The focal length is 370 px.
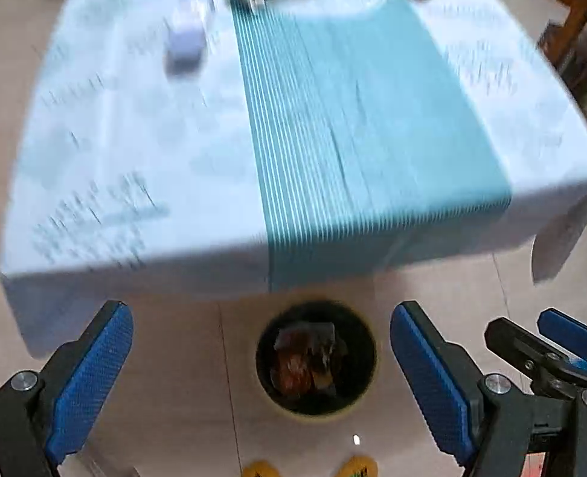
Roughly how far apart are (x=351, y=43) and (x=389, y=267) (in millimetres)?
241

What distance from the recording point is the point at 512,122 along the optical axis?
0.329 m

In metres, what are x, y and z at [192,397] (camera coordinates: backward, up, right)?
(-0.815, -0.388, -0.234)

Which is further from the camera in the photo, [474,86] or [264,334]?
[264,334]

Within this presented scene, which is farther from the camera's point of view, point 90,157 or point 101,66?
point 101,66

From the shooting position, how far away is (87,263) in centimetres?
25.9

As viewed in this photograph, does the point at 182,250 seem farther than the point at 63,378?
Yes

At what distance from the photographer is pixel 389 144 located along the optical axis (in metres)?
0.309

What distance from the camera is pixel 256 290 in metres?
0.374

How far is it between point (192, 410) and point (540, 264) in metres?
0.787

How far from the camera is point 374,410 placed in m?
0.818

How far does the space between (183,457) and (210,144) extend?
789 mm

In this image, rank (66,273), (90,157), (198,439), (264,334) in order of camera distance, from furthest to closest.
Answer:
(198,439) > (264,334) > (90,157) > (66,273)

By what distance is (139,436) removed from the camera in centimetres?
76.9

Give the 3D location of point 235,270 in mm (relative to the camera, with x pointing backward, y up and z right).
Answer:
(-304, -26, -47)

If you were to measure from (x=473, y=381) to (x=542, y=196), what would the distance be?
0.316m

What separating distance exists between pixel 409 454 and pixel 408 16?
906 mm

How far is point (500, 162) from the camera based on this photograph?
310 mm

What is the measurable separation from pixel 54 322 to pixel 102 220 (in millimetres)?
151

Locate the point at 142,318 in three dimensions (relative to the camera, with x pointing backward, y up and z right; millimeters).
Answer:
(-876, -209, -377)

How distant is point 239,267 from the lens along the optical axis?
0.992ft

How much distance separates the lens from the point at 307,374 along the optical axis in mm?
754

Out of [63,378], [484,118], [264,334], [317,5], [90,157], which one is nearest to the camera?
[63,378]
